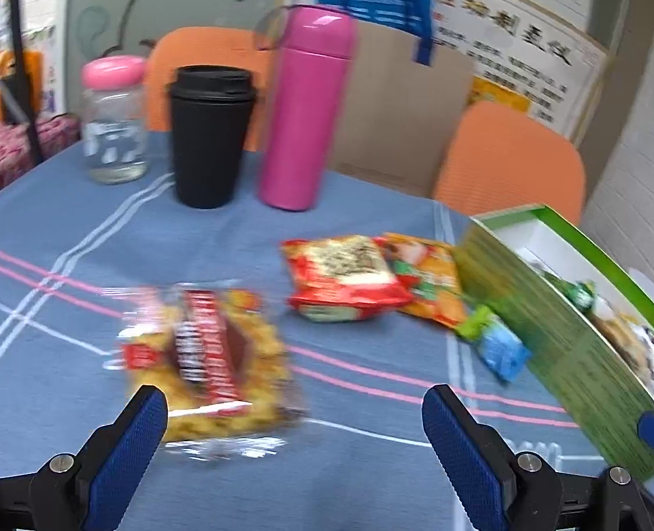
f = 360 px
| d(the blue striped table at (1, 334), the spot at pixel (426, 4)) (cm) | 90.4 |
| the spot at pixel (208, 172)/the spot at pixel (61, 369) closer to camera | spot at pixel (61, 369) |
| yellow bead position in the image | no yellow bead in this image |
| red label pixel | (209, 355) |
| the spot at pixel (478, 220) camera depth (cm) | 28.6 |
